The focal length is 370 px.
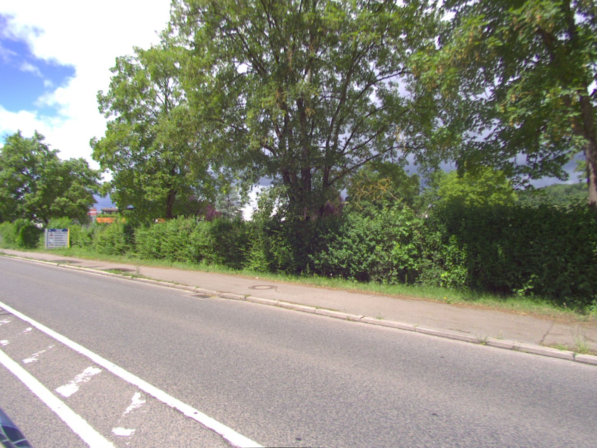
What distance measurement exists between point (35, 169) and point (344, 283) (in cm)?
3166

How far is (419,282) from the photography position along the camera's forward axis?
9.92m

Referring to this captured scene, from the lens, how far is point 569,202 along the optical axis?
879cm

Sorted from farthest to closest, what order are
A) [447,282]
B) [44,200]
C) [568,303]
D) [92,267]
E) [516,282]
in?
1. [44,200]
2. [92,267]
3. [447,282]
4. [516,282]
5. [568,303]

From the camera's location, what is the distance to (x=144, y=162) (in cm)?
2053

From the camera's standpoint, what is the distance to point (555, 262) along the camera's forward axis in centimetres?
787

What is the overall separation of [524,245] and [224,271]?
30.3ft

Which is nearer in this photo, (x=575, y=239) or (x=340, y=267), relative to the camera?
(x=575, y=239)

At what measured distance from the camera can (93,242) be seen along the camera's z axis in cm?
2385

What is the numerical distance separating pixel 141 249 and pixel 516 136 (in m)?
17.4

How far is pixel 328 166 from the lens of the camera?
14.0 m

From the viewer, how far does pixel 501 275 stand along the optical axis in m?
8.70

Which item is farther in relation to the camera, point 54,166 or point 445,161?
point 54,166

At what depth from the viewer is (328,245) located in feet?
38.0

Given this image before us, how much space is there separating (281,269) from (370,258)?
3592 millimetres

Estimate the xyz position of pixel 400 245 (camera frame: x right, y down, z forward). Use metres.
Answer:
(2.79, 0.58, 10.27)

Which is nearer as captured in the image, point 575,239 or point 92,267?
point 575,239

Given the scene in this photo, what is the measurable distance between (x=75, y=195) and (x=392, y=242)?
98.2 ft

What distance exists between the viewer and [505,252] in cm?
852

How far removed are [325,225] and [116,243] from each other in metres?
14.9

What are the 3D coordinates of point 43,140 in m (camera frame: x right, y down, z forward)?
(-22.16, -7.00, 31.52)

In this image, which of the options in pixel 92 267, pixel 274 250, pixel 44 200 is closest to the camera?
pixel 274 250

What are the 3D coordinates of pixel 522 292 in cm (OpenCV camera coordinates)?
(488, 146, 834)
